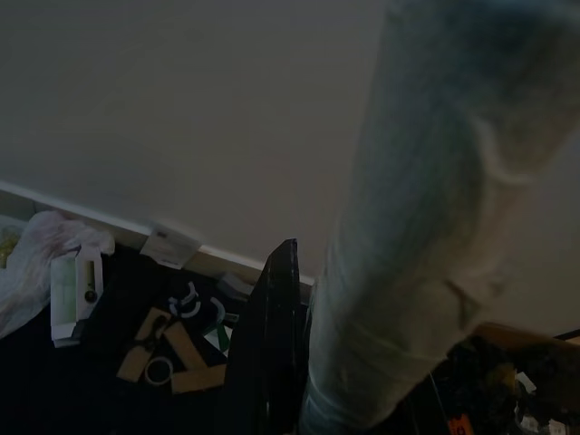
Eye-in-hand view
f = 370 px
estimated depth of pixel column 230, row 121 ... 0.438 metres
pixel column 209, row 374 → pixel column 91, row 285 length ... 0.240 metres
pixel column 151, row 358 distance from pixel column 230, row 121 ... 0.402 metres
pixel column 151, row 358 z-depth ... 0.592 metres
